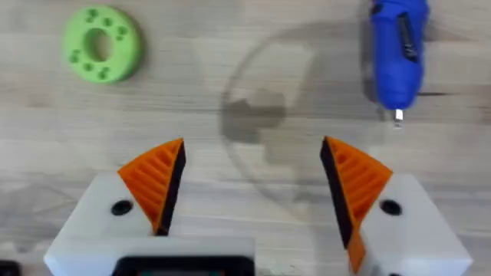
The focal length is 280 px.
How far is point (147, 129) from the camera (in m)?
0.366
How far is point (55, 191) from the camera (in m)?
0.401
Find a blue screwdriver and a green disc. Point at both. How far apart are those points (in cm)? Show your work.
Blue screwdriver: pixel (400, 15), depth: about 27.0 cm
Green disc: pixel (97, 18), depth: about 32.0 cm
Difference in the image plane: about 31.9 cm
Depth difference = 32.0 - 27.0 = 5.0 cm
Distance = sqrt(difference in the image plane^2 + depth difference^2) = sqrt(31.9^2 + 5.0^2) = 32.3 cm
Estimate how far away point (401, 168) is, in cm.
34.8
